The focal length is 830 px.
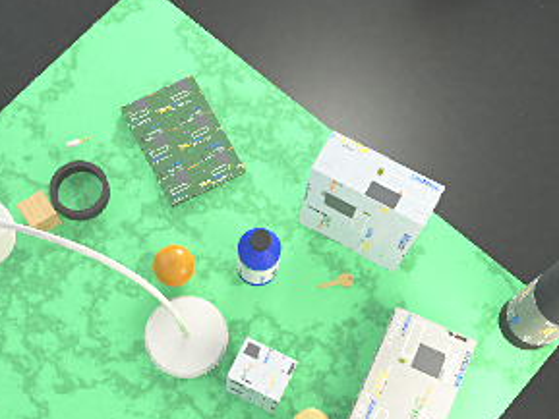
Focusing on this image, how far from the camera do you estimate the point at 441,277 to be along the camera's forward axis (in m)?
1.333

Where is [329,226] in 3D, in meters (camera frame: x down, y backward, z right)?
(0.029, -1.299, 0.077)

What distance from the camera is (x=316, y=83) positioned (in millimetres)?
2431

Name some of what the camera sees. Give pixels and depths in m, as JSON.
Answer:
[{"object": "bottle", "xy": [258, 255], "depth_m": 1.208}, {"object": "box", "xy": [405, 396], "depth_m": 1.211}]

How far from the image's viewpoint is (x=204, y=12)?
98.20 inches

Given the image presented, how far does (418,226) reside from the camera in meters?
1.142

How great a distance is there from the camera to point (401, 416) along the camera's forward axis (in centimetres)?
120.1

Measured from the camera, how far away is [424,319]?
1.256m

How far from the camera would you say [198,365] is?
123.8 centimetres

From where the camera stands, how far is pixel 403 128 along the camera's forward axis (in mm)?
2396
